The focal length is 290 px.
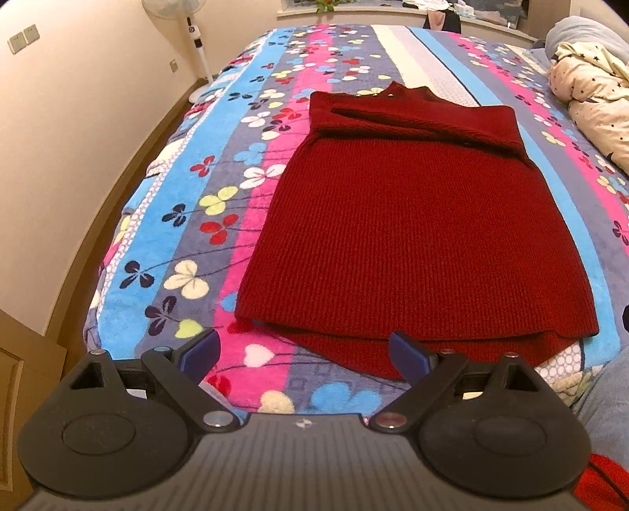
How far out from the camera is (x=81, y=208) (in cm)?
106.2

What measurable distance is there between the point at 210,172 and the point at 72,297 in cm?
106.4

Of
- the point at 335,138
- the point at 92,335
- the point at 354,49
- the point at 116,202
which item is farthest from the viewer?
the point at 116,202

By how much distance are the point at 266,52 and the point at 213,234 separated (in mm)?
968

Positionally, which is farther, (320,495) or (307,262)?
(307,262)

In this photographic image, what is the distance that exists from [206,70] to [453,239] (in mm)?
2160

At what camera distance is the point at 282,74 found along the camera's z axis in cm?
78.6

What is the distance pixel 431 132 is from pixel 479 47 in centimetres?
113.1

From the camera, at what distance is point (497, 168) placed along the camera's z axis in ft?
1.431

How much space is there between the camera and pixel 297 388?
303 mm

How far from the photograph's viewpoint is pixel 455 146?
479mm

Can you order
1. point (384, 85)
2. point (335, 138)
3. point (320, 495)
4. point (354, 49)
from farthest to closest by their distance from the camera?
point (354, 49) > point (384, 85) > point (335, 138) > point (320, 495)

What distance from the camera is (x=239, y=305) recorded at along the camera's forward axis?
1.102 ft

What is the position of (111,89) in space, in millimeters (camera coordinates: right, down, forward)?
(-1046, -937, 1107)

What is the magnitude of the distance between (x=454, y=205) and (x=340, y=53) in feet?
2.764

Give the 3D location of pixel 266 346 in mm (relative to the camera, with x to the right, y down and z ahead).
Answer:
(-46, 98, 331)

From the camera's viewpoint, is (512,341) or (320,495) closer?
(320,495)

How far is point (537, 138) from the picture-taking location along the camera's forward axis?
51.7 centimetres

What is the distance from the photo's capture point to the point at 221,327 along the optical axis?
35.1cm

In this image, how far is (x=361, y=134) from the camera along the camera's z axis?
0.511 metres

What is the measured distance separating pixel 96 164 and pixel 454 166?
150.5cm

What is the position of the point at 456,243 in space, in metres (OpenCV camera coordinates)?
(0.204, -0.027, 0.361)
